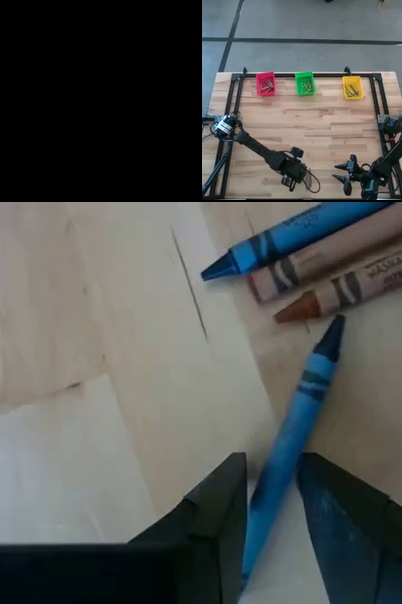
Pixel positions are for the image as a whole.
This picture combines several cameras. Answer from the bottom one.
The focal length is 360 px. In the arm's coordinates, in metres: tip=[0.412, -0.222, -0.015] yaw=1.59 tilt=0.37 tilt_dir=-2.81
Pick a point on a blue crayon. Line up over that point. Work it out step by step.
Blue crayon: pixel (292, 430)
Going straight down, the gripper lands at: (277, 469)
Error right in the image ≈ 0.004 m
Error up in the image ≈ 0.013 m
Image right, in the arm's axes = (cos(yaw), sin(yaw)) = (cos(1.59), sin(1.59)) = (-0.019, 1.000)
Image up, in the arm's axes = (-sin(yaw), cos(yaw)) = (-1.000, -0.019)
Move = error right × image right + error up × image up = 0.004 × (-0.019, 1.000) + 0.013 × (-1.000, -0.019) = (-0.013, 0.004) m
Target = tip + move = (0.412, -0.222) + (-0.013, 0.004) = (0.399, -0.218) m
Length of the move = √((-0.013)² + 0.004²) = 0.014 m
Lined up before the move (within 0.02 m)? 0.014 < 0.02, so yes
